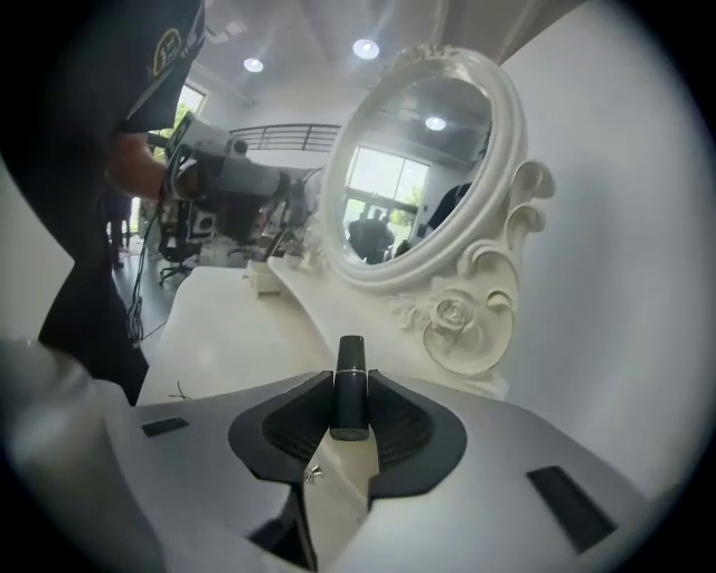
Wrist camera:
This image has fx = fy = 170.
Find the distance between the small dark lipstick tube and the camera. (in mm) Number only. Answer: 104
